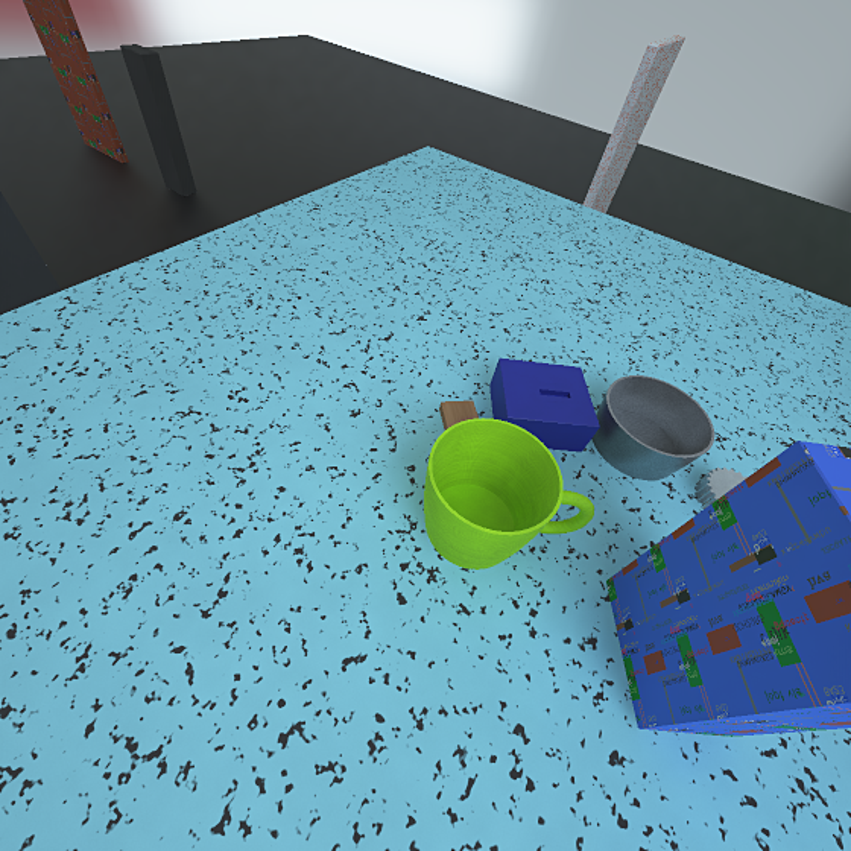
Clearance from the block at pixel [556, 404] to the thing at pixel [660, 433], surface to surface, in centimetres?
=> about 0.9 cm
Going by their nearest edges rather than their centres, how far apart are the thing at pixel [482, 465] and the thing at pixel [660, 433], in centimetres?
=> about 9.5 cm
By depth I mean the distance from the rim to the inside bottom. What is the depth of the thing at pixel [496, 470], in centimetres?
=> about 7.8 cm
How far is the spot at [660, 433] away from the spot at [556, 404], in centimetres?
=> about 13.2 cm
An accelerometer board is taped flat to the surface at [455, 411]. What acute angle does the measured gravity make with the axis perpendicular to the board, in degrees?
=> about 0°
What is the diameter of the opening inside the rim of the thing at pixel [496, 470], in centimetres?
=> about 8.8 cm
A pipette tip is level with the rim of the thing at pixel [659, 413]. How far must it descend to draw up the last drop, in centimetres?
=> about 4.3 cm
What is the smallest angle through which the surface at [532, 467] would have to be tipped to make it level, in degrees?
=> about 86°
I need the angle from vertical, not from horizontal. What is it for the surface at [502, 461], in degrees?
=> about 6°
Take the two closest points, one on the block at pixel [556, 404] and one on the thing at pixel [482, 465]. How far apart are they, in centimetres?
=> about 4.6 cm
